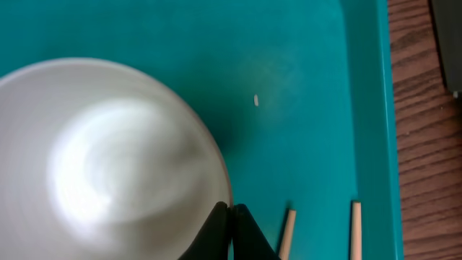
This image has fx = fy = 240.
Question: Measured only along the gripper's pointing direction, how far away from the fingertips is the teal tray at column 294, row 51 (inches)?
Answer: 2.8in

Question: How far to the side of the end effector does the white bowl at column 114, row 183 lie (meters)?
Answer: Left by 0.063m

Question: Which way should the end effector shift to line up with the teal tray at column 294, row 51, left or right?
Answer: Right

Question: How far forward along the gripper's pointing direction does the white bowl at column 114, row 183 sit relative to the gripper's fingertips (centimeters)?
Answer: 3.1cm

